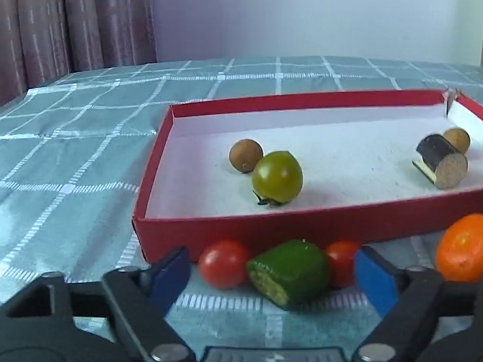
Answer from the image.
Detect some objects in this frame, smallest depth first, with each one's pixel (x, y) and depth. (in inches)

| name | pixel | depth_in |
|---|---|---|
| green cucumber piece | [290, 274] | 6.1 |
| red cherry tomato | [221, 265] | 6.7 |
| red cherry tomato | [340, 254] | 6.8 |
| green tomato | [277, 178] | 9.0 |
| small brown fruit | [245, 154] | 10.7 |
| small brown fruit | [459, 137] | 11.4 |

